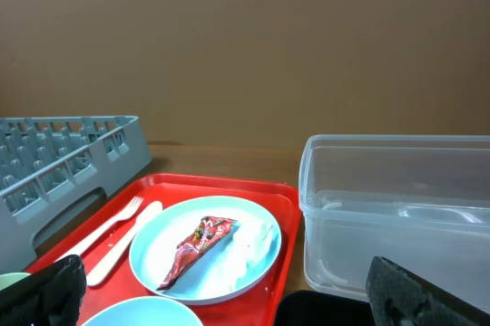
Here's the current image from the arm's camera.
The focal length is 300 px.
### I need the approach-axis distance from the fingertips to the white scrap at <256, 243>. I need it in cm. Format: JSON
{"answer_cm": 21.9}

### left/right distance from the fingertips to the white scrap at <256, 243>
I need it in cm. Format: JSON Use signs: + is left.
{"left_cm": -3.6}

